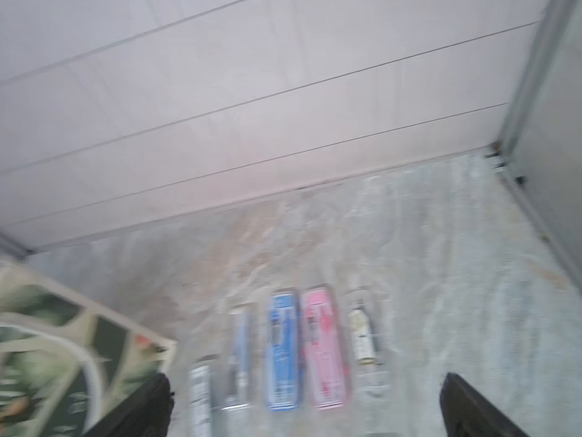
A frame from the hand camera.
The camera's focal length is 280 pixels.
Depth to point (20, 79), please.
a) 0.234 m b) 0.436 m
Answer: b
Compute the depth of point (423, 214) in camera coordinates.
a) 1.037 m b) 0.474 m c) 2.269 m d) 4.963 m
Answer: b
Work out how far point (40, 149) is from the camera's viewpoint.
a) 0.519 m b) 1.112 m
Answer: a
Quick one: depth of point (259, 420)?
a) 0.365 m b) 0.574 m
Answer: a
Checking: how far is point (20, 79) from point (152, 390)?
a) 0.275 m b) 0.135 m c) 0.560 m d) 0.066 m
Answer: c
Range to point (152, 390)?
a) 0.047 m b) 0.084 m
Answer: b
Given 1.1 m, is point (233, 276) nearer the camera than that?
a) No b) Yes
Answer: b
